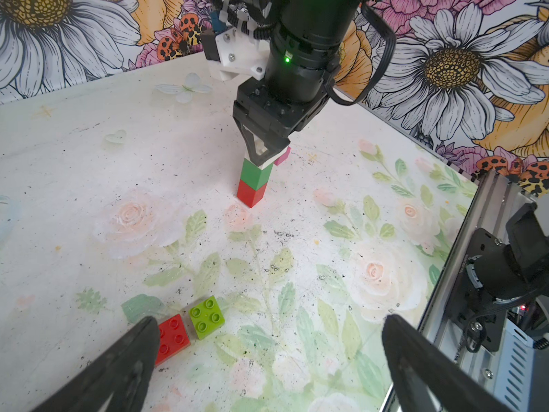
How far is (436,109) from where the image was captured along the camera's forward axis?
0.562m

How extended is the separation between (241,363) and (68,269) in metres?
0.235

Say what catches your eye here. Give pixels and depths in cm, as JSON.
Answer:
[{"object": "red brick", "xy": [172, 336], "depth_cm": 25.1}, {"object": "lime brick", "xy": [207, 317], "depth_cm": 26.6}]

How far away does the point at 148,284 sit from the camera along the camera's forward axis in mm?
291

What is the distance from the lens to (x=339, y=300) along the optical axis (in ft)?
1.056

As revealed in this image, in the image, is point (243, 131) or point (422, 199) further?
point (422, 199)

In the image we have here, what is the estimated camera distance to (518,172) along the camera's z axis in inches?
20.35

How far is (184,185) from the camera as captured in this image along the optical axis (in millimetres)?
378

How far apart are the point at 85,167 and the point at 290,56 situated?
0.362 metres

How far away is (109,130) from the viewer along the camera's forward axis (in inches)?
16.16

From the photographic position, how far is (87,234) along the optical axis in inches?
12.22

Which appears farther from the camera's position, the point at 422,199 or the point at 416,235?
the point at 422,199

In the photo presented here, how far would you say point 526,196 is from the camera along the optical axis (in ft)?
1.683

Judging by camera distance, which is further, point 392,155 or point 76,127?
point 392,155

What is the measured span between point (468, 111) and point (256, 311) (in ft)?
2.009

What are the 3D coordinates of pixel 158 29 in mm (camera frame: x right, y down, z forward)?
(-272, -385, 528)

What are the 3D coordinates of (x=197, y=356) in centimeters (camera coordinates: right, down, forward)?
(-8.6, 15.7, 26.2)

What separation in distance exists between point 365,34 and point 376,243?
523mm
